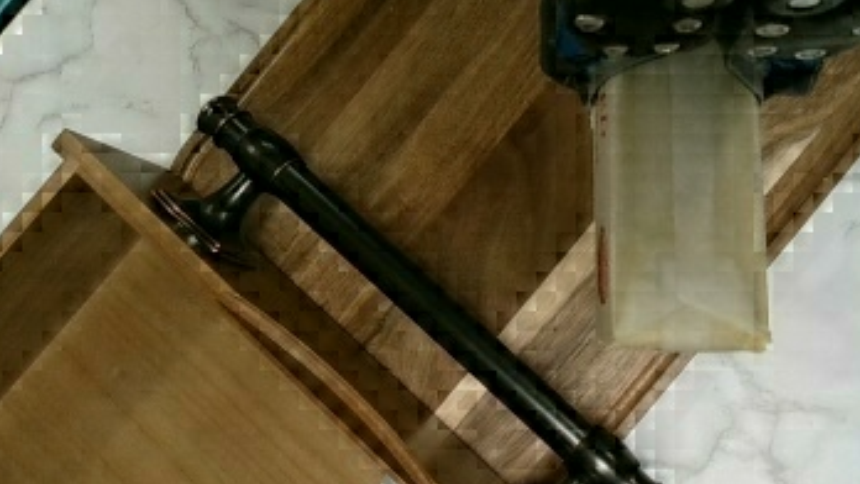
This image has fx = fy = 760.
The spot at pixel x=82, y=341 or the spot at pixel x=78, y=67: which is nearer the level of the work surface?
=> spot at pixel x=78, y=67
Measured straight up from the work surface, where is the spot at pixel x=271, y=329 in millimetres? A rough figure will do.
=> 102
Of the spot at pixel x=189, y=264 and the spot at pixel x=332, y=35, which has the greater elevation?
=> spot at pixel x=189, y=264
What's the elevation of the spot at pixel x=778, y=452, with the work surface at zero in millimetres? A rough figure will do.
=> 0
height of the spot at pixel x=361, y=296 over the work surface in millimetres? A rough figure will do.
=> 16
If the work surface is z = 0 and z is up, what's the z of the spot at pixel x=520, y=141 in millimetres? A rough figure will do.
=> 19
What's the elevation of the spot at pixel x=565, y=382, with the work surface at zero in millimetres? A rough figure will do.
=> 15
